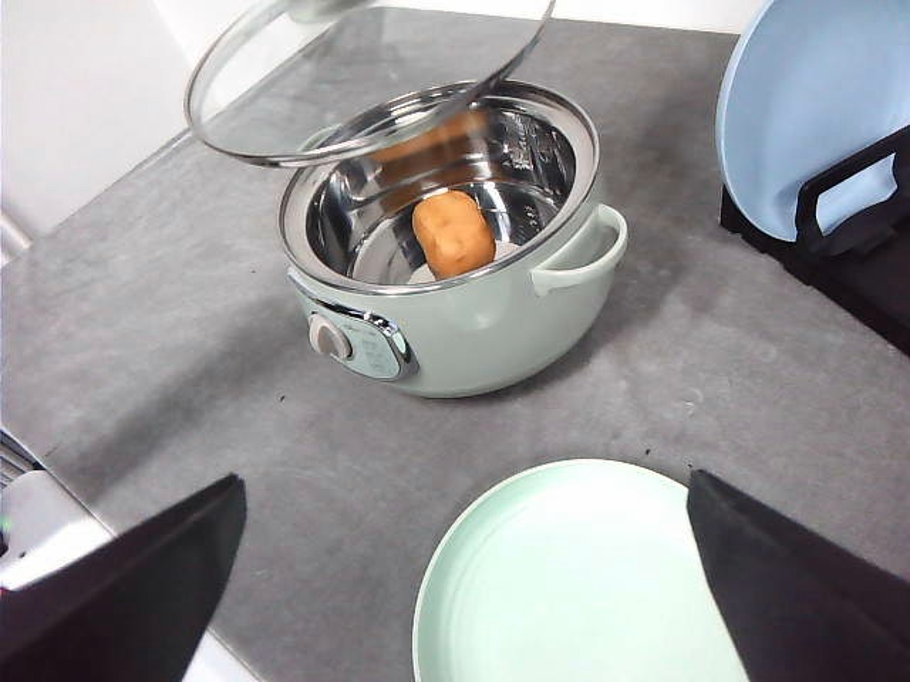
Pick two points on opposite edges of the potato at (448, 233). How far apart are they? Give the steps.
True size ≈ 5.4 cm
Edges: (420, 245), (485, 219)
Apparent size = √((485 - 420)² + (245 - 219)²) = 70 px
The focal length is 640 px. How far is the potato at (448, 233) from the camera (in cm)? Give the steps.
Depth = focal length · true size / apparent size = 640 · 5.4 / 70 = 49.4 cm
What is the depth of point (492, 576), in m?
0.398
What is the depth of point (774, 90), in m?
0.460
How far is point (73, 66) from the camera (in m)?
1.285
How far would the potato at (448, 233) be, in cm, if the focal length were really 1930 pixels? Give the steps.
Depth = focal length · true size / apparent size = 1930 · 5.4 / 70 = 148.9 cm
